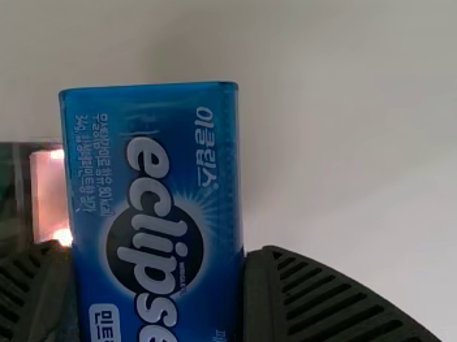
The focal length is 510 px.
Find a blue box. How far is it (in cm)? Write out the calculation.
Position in the image: (151, 148)
Endpoints: (73, 257), (241, 249)
Apparent size = √((241 - 73)² + (257 - 249)²) = 168 px
True size ≈ 3.7 cm
Distance from the camera = focal length × true size / apparent size = 510 × 3.7 / 168 = 11.2 cm
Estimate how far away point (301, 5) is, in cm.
13.8
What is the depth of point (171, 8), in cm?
13.5
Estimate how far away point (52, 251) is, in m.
0.116
